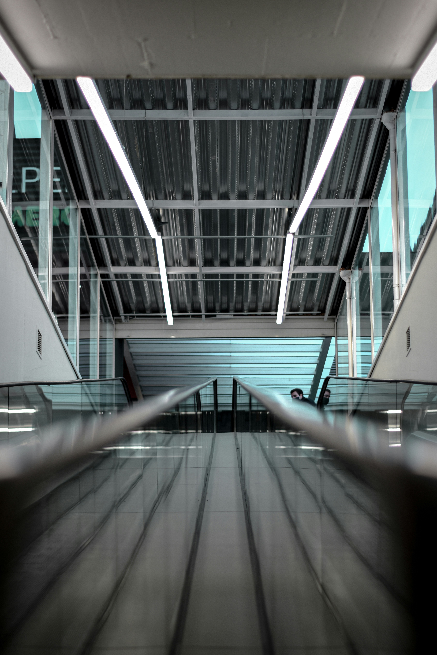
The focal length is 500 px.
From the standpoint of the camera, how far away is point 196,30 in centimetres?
370

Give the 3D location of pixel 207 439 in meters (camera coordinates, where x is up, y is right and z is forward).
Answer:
(-1.27, -0.13, 5.70)

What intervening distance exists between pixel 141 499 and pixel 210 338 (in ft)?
43.7

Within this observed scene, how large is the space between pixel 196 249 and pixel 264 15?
28.3 feet

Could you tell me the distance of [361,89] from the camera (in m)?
8.82

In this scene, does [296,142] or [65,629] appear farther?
[296,142]

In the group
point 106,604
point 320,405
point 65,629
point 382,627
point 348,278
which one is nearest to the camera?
point 382,627

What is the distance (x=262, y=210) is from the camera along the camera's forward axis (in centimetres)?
1123

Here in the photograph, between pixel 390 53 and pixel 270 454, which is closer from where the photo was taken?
pixel 270 454

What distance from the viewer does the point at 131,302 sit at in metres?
14.5

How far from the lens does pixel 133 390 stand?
58.3ft

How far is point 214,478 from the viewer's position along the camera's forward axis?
14.9 ft

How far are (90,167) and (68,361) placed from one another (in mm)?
4127

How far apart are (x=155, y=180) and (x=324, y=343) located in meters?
7.71

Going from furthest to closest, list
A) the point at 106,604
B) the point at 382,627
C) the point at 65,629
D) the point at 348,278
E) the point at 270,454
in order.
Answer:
1. the point at 348,278
2. the point at 270,454
3. the point at 106,604
4. the point at 65,629
5. the point at 382,627

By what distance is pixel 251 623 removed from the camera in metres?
1.49

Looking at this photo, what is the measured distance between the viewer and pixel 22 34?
12.3 feet

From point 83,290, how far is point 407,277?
7384mm

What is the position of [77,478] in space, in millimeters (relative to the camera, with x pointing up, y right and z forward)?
(-306, -285, 1017)

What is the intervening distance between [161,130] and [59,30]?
6076 millimetres

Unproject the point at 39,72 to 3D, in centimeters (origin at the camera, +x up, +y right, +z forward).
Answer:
(206, -144, 406)

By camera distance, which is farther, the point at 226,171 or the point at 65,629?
the point at 226,171

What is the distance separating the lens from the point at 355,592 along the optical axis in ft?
3.01
